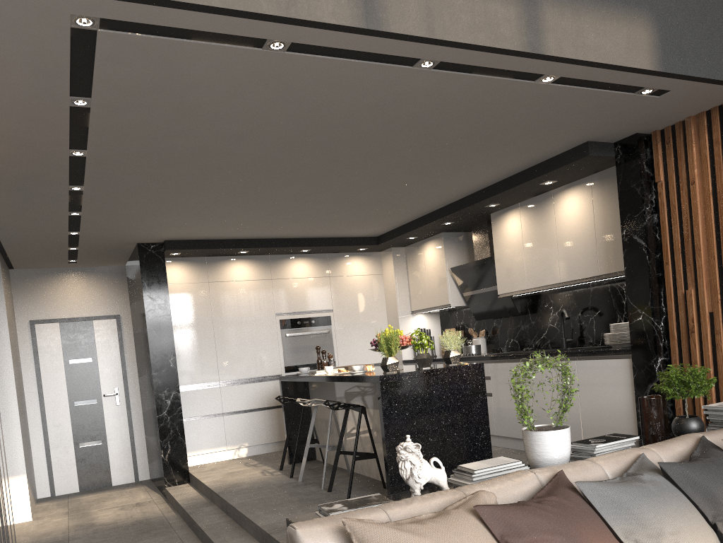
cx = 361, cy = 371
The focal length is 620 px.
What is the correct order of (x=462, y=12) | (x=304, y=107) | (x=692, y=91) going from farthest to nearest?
(x=692, y=91) → (x=304, y=107) → (x=462, y=12)

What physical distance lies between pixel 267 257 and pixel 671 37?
190 inches

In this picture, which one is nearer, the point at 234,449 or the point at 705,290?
the point at 705,290

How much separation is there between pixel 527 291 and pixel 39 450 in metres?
5.69

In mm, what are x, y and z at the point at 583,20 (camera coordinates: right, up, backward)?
(1088, 1723, -3028)

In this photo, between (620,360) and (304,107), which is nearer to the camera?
(304,107)

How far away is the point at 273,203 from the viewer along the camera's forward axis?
5.23m

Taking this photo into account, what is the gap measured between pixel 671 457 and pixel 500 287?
3.68 m

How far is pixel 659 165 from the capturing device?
428 centimetres

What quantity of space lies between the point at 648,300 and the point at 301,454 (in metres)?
3.60

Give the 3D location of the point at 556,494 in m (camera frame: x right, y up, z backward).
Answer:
(0.68, -0.43, -2.16)

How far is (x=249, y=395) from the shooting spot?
7125 millimetres

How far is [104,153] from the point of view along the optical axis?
3646mm

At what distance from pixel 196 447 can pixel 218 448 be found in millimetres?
244

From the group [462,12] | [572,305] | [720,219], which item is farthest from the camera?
[572,305]

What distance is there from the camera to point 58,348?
284 inches

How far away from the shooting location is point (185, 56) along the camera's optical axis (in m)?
2.59

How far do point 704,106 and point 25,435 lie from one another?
6714 millimetres

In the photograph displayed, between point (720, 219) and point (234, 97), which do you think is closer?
point (234, 97)

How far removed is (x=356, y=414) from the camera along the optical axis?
5.42 metres

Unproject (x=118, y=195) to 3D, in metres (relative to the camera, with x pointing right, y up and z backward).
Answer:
(-1.78, 1.30, -4.54)

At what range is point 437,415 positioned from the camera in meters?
4.51

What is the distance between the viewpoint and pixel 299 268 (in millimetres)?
7399
